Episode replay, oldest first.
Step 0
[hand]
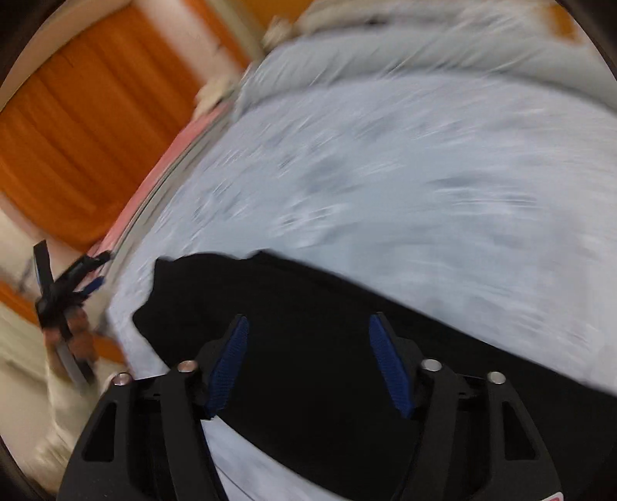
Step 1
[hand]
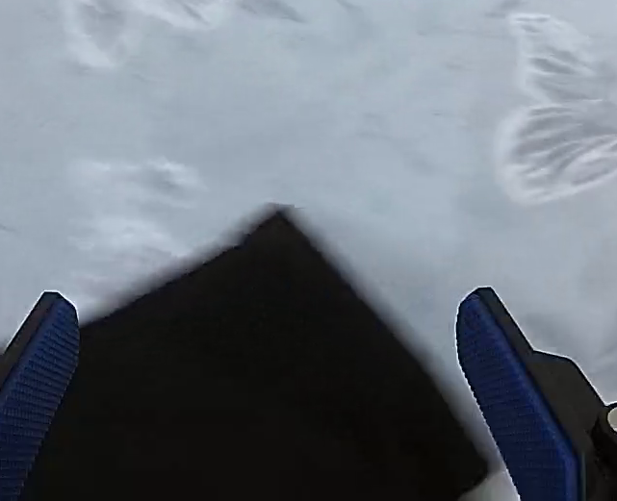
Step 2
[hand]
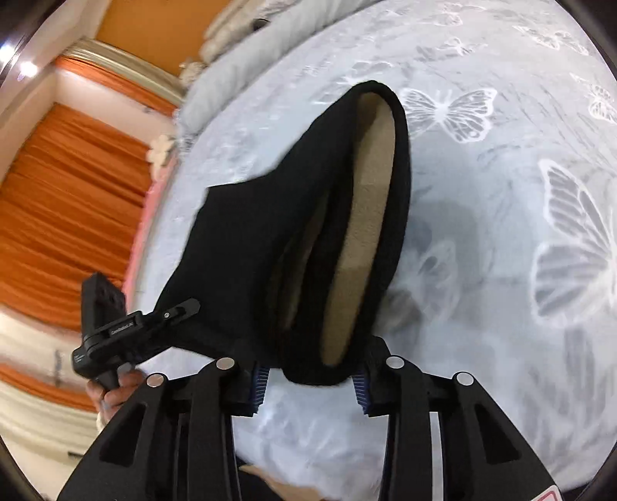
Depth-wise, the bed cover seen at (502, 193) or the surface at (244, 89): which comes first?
The bed cover seen at (502, 193).
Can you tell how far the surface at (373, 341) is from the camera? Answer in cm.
9.5 cm.
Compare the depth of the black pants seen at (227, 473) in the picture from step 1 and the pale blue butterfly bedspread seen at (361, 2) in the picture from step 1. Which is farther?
The pale blue butterfly bedspread.
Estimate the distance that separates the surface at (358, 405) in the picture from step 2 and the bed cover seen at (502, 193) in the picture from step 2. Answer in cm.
17.8 cm.
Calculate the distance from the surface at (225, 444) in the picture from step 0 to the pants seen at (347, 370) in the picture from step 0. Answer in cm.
18.7 cm.
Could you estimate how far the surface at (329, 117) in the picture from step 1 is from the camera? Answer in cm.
23.2 cm.
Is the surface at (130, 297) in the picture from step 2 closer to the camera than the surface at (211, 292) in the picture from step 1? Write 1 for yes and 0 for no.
0
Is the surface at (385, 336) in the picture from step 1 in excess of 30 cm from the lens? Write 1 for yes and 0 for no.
0
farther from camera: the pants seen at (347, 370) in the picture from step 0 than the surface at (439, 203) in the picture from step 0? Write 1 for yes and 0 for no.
0
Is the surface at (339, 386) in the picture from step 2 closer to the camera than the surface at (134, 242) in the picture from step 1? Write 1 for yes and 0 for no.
1
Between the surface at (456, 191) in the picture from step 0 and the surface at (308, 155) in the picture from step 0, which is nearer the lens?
The surface at (456, 191) in the picture from step 0.
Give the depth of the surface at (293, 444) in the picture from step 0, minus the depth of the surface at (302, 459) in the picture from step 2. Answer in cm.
3.4 cm.
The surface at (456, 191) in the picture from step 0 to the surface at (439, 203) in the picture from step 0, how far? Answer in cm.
3.4 cm.
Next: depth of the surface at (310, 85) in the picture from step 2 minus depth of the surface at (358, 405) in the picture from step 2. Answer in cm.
22.0 cm.
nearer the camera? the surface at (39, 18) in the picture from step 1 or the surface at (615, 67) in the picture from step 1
The surface at (615, 67) in the picture from step 1.
